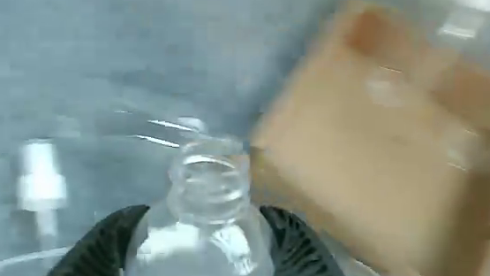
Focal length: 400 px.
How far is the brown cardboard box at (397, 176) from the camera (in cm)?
28.3
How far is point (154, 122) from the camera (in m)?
0.277
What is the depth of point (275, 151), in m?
0.277
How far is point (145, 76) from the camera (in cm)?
28.9
